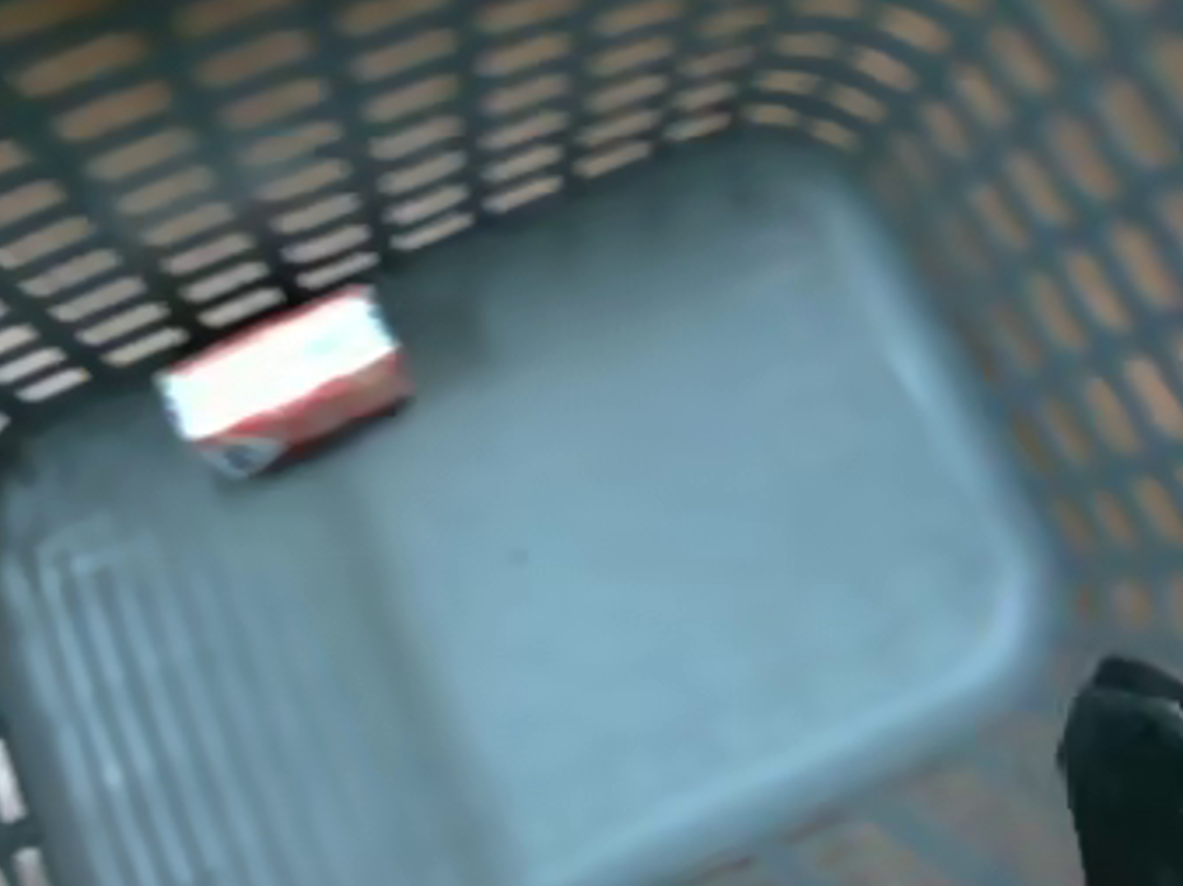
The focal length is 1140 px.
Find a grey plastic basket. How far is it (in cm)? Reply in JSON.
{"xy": [1009, 33], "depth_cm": 31.9}
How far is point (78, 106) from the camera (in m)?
0.254
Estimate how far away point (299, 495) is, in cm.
41.6
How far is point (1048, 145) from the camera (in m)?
0.330
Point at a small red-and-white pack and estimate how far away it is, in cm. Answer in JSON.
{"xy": [309, 372], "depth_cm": 37.0}
